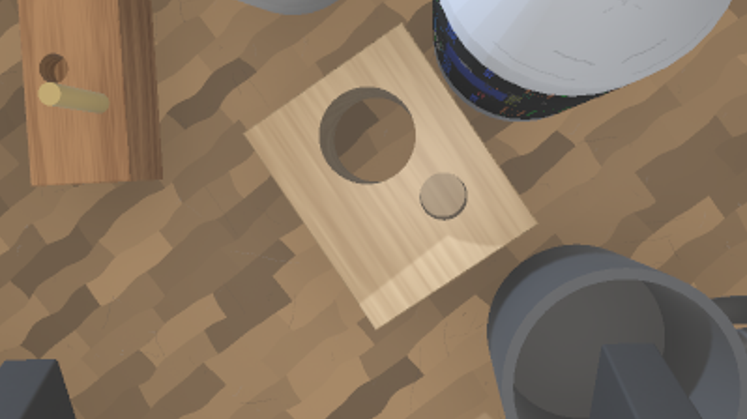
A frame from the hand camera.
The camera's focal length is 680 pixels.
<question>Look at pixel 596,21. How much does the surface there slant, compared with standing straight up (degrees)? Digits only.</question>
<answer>32</answer>
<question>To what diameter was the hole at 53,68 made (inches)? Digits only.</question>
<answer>0.4</answer>
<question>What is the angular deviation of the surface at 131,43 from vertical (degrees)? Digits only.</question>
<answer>0</answer>
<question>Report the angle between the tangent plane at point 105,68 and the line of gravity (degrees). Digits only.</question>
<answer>90</answer>
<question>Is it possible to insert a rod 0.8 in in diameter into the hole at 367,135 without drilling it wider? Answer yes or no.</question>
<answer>yes</answer>
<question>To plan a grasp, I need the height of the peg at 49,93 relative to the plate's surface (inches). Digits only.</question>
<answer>1.3</answer>
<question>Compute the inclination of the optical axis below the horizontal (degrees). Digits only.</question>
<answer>84</answer>
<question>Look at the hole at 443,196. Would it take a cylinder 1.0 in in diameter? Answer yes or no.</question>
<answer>no</answer>
